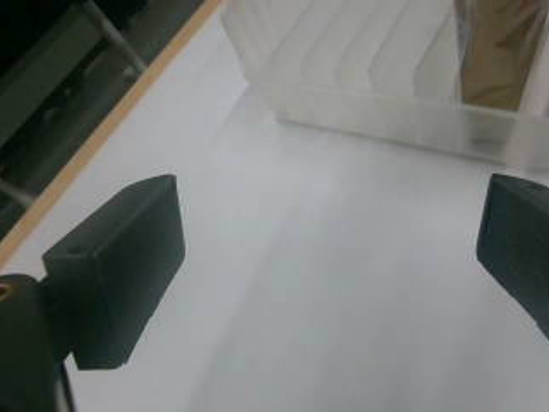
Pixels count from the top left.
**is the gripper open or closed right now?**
The gripper is open.

**what depth is the packet at pixel (500, 52) at
(in m) Digits only.**
0.165

**Tell me the distance from the camera to the bin at pixel (355, 110). (in m) Digits only.**
0.244

**Work out how far the spot at pixel (544, 88) is from the camera's viewpoint. (in m) Digits only.**
0.231

**How long would a straight line from the packet at pixel (500, 52) to the bin at pixel (355, 110) be? (in m) Digits only.**
0.094

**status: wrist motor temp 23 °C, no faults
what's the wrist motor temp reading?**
23 °C

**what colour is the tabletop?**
White

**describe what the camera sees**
Two dark gripper fingers over a tabletop, with a ridged translucent plastic tray holding a brown wrapped item at the upper right.

